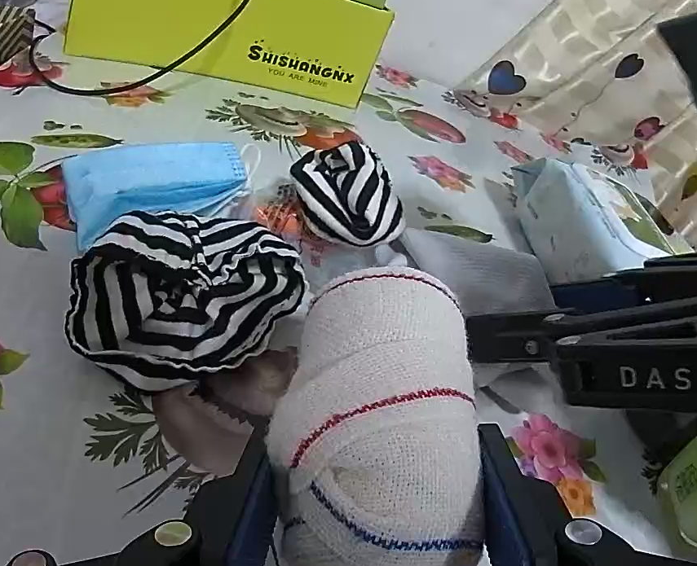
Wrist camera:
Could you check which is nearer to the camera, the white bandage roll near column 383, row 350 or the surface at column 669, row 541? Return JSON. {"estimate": "white bandage roll near column 383, row 350"}
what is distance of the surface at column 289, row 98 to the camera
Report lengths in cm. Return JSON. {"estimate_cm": 38.5}
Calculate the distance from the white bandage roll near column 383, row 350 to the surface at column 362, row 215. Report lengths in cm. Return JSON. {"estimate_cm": 10.1}
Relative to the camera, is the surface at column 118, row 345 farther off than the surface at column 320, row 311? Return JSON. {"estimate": true}
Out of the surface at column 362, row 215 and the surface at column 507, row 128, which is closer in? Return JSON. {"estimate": "surface at column 362, row 215"}
